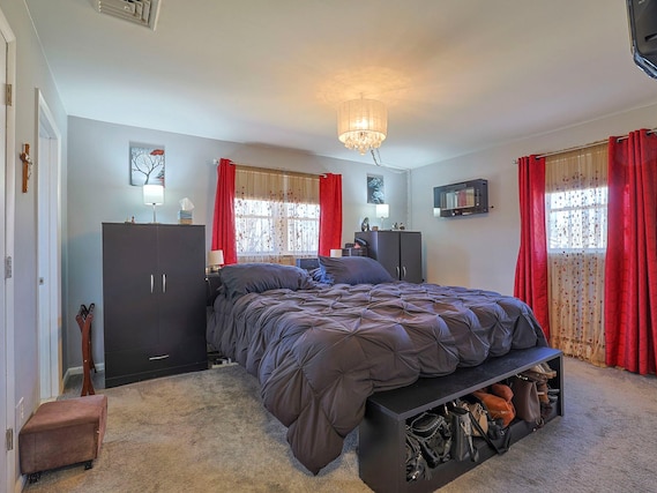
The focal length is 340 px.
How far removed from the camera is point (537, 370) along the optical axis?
2303 millimetres

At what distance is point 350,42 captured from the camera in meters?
2.17

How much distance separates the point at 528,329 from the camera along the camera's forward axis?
252cm

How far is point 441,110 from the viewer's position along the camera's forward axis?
129 inches

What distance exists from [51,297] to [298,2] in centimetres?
283

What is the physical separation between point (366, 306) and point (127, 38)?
2.38 metres

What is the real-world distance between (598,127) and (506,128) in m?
0.86

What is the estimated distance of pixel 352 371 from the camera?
65.7 inches

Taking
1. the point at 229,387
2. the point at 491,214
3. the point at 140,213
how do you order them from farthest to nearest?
the point at 491,214
the point at 140,213
the point at 229,387

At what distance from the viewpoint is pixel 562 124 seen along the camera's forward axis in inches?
145

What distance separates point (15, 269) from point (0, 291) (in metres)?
0.28

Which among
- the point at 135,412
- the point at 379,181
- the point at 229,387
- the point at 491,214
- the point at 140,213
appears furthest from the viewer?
the point at 379,181

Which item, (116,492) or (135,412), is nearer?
(116,492)

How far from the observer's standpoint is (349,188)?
5101mm

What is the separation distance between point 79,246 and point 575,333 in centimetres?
523

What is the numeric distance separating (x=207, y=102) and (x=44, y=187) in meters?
1.49

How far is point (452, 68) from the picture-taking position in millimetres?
2508

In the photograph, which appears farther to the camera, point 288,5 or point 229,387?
point 229,387

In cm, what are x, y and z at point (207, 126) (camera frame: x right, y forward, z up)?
(-130, 362, 129)

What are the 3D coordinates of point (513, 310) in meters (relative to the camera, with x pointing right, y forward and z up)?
(1.36, 2.51, -0.47)

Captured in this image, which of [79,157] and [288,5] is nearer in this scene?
[288,5]

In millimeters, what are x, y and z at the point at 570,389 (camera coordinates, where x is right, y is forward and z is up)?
(2023, 2844, -1195)

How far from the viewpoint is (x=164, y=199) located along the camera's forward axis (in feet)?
12.2
